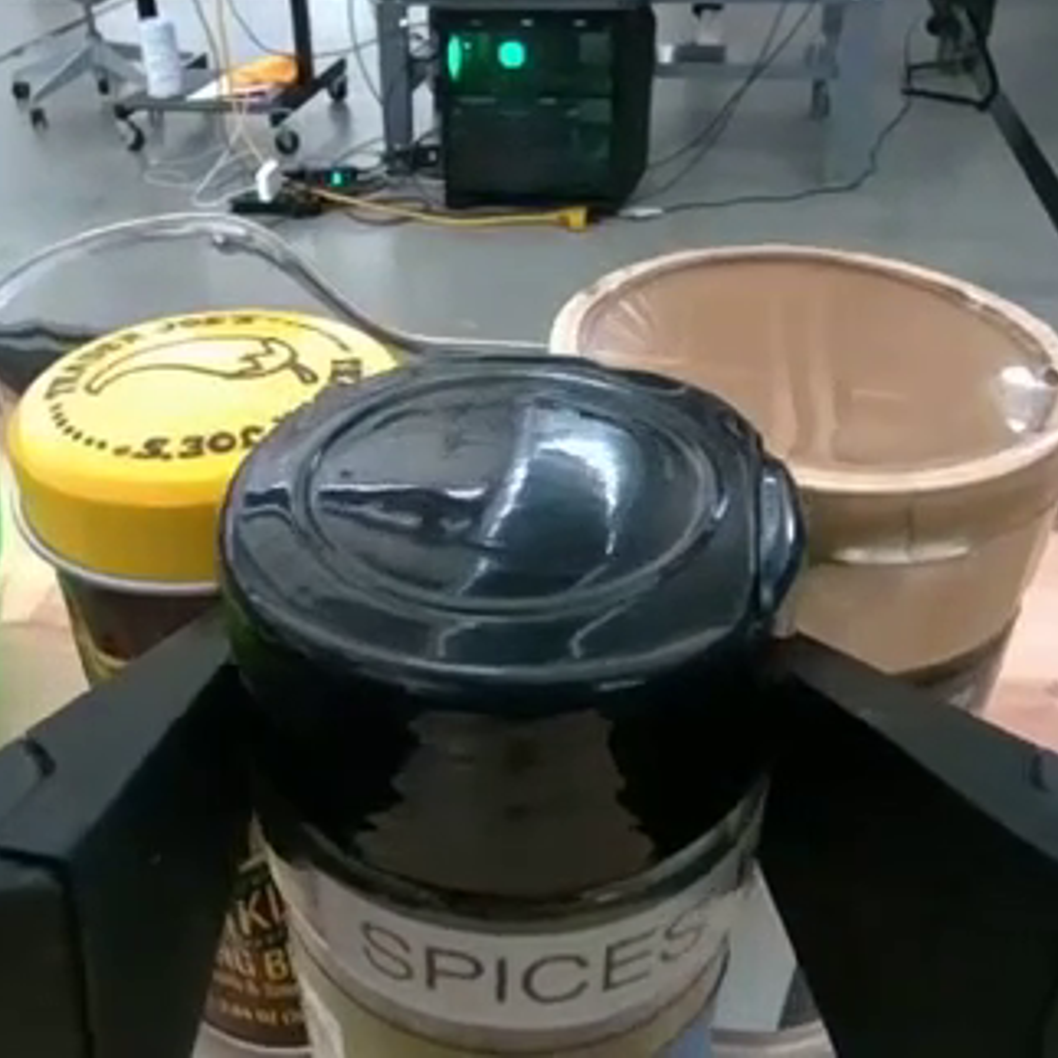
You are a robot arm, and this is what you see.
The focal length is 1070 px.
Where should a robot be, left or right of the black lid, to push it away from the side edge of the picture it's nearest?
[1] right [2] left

[2]

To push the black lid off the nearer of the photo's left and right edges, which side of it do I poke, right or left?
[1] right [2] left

[1]

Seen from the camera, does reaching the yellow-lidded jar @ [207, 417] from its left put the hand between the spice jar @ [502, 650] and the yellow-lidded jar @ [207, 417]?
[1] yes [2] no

[2]

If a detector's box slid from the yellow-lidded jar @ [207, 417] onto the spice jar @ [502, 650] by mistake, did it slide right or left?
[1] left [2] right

[2]

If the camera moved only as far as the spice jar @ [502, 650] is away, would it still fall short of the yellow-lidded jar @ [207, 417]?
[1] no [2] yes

[2]

